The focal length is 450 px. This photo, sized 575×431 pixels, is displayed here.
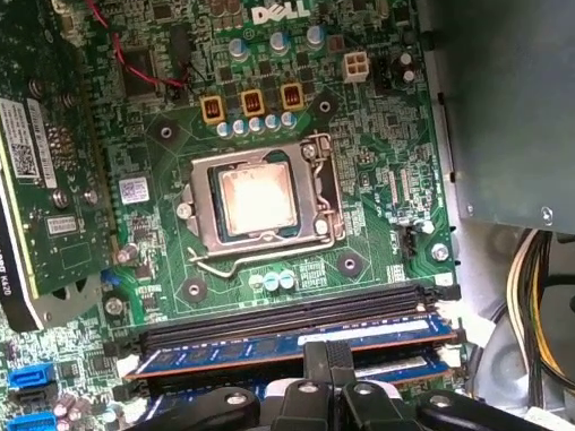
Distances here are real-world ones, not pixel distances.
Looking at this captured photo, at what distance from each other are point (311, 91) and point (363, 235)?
7.2 cm

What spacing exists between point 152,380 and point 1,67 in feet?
0.46

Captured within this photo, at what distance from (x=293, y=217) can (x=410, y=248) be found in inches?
2.22

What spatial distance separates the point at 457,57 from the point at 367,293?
11.3 cm

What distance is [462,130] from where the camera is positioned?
20.4 centimetres

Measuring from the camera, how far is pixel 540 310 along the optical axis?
22.4cm

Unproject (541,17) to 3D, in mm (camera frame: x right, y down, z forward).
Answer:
(76, -59, 133)

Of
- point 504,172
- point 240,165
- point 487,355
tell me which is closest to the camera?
point 504,172

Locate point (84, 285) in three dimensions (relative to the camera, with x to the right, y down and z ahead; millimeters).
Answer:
(-81, 28, 178)

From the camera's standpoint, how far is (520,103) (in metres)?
0.15

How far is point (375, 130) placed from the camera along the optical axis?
8.26 inches

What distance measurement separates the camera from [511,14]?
0.488ft

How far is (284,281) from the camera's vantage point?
0.678ft

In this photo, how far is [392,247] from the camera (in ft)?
0.70

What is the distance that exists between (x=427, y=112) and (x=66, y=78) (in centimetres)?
16.0

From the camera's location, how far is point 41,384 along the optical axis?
20.9 centimetres

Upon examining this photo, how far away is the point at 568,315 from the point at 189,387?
0.626 ft

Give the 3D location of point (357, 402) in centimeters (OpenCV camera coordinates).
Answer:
(1.7, 4.7, 11.0)

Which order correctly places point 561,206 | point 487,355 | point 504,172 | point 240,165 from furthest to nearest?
point 487,355 → point 240,165 → point 504,172 → point 561,206

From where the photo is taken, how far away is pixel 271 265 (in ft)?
0.70

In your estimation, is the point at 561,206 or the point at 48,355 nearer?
the point at 561,206
